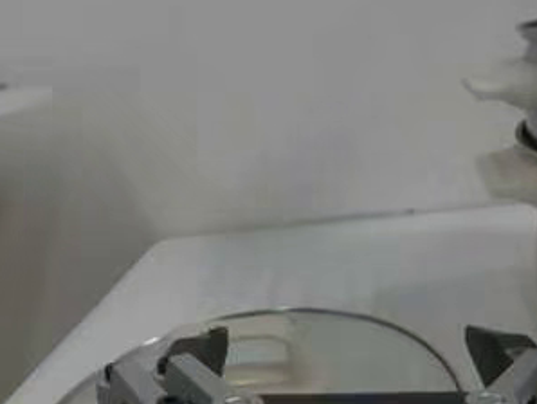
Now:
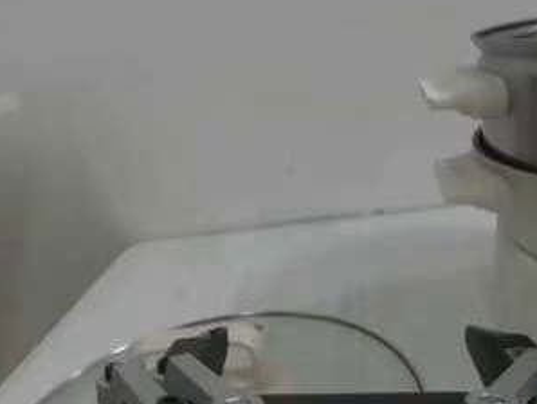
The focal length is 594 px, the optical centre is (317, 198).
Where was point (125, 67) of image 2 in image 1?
[157, 61]
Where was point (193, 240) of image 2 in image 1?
[222, 235]
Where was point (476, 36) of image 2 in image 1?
[523, 27]
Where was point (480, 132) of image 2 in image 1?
[524, 125]
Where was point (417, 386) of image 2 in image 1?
[453, 386]
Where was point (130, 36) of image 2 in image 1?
[163, 30]
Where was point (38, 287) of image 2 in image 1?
[68, 279]
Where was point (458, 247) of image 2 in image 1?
[493, 247]
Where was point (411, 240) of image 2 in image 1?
[444, 239]
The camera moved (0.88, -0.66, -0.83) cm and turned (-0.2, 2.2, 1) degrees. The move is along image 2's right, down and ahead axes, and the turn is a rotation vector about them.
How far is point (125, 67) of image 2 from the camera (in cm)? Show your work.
Same point in image 1: (157, 61)
Lens distortion: small
Corrected for the turn = (157, 61) rotated by (0.2, -2.2, -1) degrees = (130, 60)
Parallax in y = 60 - 67 = -7 px, too small to triangulate
Estimated depth: about 69.8 cm
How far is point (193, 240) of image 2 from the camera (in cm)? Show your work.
Same point in image 1: (222, 235)
Lens distortion: small
Corrected for the turn = (222, 235) rotated by (0.2, -2.2, -1) degrees = (199, 235)
Parallax in x = 199 - 193 = 6 px, too small to triangulate
Estimated depth: about 73.2 cm
